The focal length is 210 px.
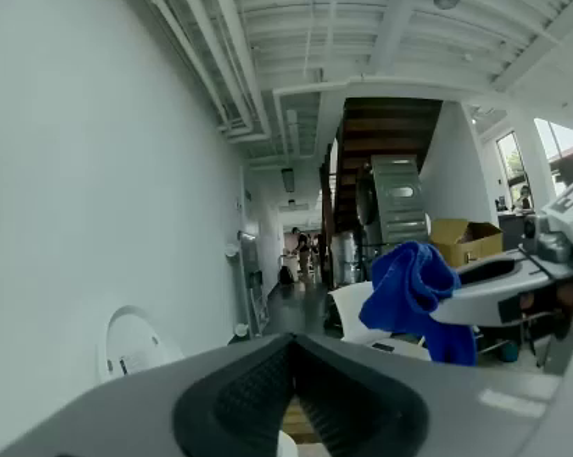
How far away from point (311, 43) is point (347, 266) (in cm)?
246.5

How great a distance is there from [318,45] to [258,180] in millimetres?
2356

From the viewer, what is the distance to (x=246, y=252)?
208.0 cm

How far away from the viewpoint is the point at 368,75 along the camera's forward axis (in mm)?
1665

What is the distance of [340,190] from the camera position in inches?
121.40

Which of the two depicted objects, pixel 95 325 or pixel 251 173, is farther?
pixel 251 173

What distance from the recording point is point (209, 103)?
1.888 meters

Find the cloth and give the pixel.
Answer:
[411,286]

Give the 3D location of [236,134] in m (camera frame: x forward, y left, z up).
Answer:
(2.246, 0.568, 1.074)

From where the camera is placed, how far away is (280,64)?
1.731 metres

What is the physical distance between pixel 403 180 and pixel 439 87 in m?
1.106

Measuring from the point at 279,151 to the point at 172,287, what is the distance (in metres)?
2.600

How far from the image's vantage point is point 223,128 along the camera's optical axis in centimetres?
210.3

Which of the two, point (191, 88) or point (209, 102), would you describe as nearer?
point (191, 88)

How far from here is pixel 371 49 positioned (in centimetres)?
155.8

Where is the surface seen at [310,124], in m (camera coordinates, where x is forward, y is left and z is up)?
(2.665, -0.320, 1.402)

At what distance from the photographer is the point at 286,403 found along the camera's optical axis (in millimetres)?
90

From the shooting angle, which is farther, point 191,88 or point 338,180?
point 338,180
